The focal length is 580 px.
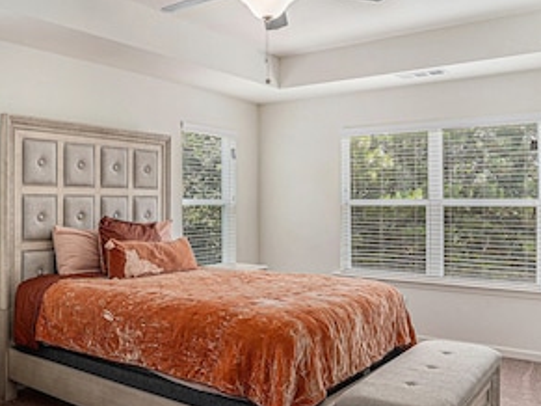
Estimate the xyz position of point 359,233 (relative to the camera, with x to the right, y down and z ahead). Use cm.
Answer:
(86, 32, 612)

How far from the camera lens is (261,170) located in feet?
21.8

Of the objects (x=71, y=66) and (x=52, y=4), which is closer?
(x=52, y=4)

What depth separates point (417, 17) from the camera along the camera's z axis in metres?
4.76

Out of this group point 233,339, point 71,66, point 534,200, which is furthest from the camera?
point 534,200

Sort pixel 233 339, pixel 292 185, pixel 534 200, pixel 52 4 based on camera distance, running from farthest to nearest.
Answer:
pixel 292 185, pixel 534 200, pixel 52 4, pixel 233 339

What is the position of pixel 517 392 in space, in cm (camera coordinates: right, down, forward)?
(171, 134, 444)

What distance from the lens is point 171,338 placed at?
9.30 ft

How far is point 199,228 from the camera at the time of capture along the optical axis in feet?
19.1

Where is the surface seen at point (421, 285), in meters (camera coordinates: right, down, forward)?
(1.38, 0.79, 5.78)

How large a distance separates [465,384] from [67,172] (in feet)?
9.65

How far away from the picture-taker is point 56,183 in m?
4.08

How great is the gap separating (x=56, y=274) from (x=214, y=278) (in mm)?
1125

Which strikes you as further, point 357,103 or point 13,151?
point 357,103

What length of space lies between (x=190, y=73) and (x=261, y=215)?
216 cm

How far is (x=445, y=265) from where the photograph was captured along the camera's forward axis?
570cm

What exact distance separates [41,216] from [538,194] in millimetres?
4052

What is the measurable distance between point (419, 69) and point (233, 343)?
3404mm

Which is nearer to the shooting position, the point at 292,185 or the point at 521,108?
the point at 521,108

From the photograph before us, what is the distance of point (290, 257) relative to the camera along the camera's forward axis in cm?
646

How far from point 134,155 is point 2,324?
69.8 inches

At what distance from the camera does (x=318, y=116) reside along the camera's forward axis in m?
6.28

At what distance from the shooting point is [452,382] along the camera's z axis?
115 inches
